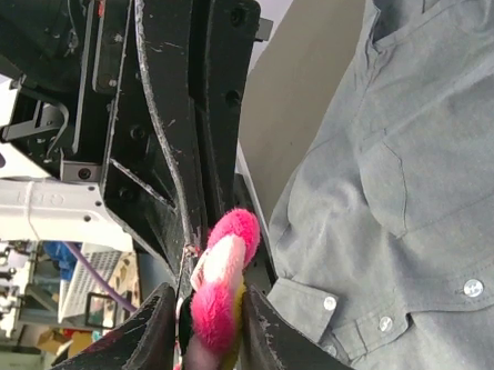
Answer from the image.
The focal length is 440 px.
- the garment seen at x=423, y=221 offset from the fingertips along pointing direction: 12.2 cm.
- left or right from the fingertips to the pale button seen at x=475, y=287: Right.
- lateral correction for the garment seen at x=423, y=221: Right.
- fingertips to the pale button seen at x=475, y=287 along approach axis: 6.8 cm.
